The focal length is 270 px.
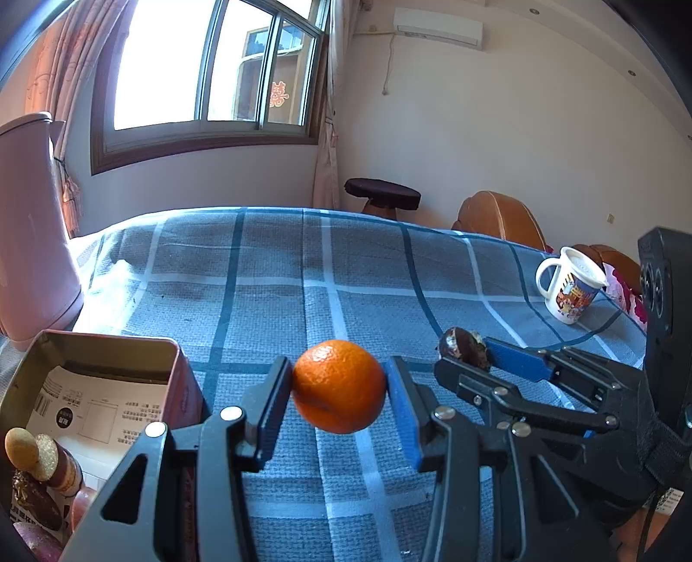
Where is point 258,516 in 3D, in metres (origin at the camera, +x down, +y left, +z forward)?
(0.117, 0.042, 0.099)

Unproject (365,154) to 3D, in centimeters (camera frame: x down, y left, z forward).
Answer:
(-130.3, -25.1, 217.3)

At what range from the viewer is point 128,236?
0.810 ft

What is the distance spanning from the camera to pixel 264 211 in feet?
0.997

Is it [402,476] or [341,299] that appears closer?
[402,476]

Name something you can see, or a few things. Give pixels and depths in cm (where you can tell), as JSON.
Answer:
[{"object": "stool", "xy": [383, 199], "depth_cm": 184.8}, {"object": "blue checked tablecloth", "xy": [303, 277], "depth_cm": 27.5}, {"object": "brown chair", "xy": [498, 216], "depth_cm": 110.4}, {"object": "dark fruit", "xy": [463, 347], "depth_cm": 14.4}, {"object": "open pink tin box", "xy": [100, 372]}, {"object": "orange tangerine", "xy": [338, 385], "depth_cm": 10.4}]

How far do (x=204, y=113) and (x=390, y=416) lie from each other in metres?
1.444

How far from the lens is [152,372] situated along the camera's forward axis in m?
0.149

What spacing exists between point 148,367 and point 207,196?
1285 mm

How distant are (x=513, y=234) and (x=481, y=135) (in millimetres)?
1341

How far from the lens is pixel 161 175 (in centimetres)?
85.5

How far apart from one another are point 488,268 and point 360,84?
2403 millimetres

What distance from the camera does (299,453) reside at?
13.7cm

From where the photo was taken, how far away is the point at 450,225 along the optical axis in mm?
2229

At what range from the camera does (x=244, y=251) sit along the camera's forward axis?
0.273 meters

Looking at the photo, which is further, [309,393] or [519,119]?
[519,119]

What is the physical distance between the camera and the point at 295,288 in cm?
26.1

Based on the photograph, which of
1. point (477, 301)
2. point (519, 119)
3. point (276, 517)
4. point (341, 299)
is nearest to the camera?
point (276, 517)
